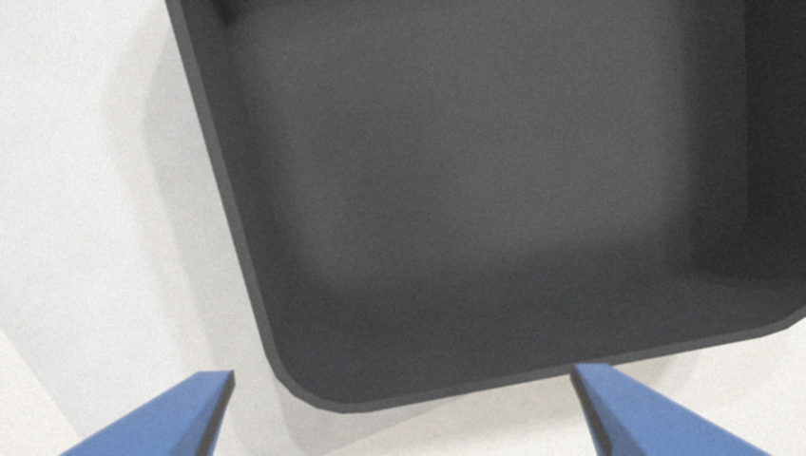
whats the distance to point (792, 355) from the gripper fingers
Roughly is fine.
Roughly 27 centimetres.
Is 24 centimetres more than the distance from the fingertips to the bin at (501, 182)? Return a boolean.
True
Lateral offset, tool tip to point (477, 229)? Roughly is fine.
Looks like 4 centimetres to the right.
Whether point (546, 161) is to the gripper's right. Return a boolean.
True
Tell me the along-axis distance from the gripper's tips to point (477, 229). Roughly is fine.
15 centimetres more.
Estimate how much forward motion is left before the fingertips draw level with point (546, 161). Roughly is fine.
Still 15 centimetres.
